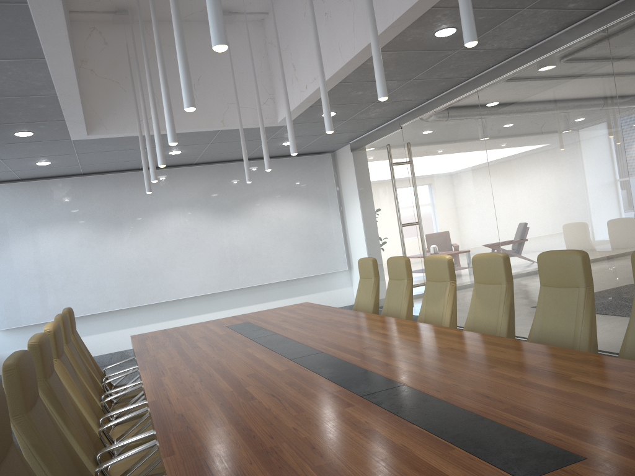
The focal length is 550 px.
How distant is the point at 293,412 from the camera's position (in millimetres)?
2767

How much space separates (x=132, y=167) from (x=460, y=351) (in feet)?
26.5

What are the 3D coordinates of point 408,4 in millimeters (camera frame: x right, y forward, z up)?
(743, 4498, 1915)

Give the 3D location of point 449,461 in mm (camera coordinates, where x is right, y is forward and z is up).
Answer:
(470, 1951, -793)

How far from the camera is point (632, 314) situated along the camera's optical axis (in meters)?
3.34

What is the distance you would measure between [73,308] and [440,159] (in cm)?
677

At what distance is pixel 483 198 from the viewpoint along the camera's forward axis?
7.33 m

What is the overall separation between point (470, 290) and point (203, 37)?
5222mm

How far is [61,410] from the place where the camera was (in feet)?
10.7

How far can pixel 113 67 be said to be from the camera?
23.9 feet

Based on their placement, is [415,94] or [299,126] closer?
[415,94]

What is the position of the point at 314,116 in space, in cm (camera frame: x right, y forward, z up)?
(-5, 802, 178)

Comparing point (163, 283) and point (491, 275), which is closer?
point (491, 275)

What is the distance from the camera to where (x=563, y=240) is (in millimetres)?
6138

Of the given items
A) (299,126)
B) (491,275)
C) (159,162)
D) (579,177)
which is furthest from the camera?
(299,126)

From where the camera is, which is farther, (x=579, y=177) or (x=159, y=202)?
(x=159, y=202)

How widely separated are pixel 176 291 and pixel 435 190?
5.17 m

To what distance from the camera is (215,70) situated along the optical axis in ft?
25.5

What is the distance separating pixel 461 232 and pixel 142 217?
5.80m

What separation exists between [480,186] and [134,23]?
5.15 metres

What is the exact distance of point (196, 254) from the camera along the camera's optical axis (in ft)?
34.5

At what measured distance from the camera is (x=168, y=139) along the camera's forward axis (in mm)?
4258

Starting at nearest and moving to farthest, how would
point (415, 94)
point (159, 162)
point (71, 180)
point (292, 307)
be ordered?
point (159, 162)
point (292, 307)
point (415, 94)
point (71, 180)
